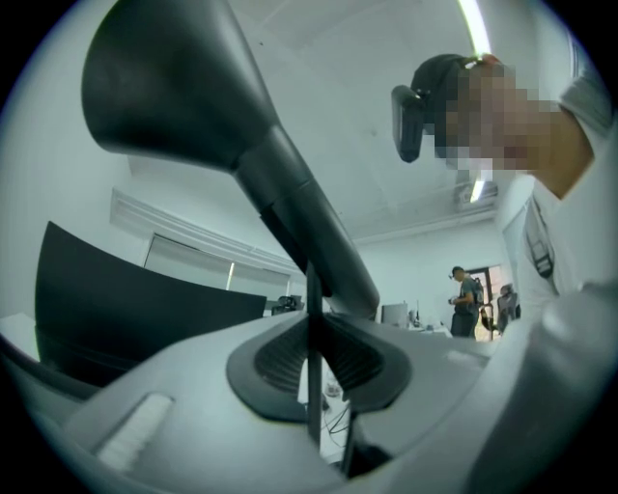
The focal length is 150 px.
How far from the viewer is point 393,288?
3.401 m

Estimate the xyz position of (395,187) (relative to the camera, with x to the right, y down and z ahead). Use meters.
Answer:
(1.869, -1.280, 2.837)

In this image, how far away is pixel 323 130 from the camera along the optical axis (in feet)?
6.271

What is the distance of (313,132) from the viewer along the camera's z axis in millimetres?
1951

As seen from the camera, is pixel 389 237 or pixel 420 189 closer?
pixel 420 189

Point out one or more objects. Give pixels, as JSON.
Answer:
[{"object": "shade", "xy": [194, 107]}, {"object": "thin rod", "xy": [311, 319]}]

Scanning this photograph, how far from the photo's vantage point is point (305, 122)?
1797 millimetres

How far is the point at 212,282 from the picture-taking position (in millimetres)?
2892

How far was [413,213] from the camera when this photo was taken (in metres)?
3.512

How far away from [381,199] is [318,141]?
2.006m

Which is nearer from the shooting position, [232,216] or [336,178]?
[336,178]

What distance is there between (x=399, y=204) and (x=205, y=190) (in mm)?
4641

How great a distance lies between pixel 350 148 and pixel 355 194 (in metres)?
1.150

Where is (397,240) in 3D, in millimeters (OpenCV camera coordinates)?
(2457, -130, 3786)

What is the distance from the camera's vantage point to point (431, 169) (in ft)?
7.491

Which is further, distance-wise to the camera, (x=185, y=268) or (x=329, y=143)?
(x=185, y=268)

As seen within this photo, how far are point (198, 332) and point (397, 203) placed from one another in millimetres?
4041

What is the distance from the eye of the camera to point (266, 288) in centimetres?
396.0
